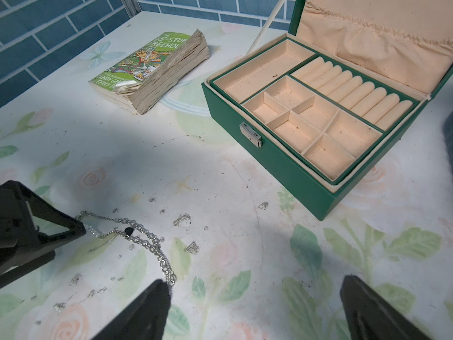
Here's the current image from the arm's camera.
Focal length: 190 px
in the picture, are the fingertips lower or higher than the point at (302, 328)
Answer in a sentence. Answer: The fingertips are higher in the picture.
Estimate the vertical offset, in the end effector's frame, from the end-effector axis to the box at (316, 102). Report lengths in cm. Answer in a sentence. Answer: The up/down move of the end effector in its own frame that lines it up with the box at (316, 102) is 5.7 cm up.
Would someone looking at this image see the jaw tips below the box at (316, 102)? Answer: Yes.
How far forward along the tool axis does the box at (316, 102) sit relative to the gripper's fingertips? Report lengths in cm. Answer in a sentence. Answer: Moving straight along its axis, the tool tip reaches the level of the box at (316, 102) after 20.3 cm.
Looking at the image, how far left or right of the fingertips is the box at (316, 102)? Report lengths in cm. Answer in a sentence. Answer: To be in line with the box at (316, 102), the fingertips should slide 8.5 cm to the right.
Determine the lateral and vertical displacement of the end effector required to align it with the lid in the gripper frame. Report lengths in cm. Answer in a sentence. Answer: The alignment correction needed for the lid in the gripper's own frame is 18.7 cm to the right and 12.5 cm up.
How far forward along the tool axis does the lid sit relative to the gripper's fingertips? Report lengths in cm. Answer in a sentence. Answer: Ignoring sideways offset, the lid is ahead of the fingertips along the gripper's axis by 22.1 cm.
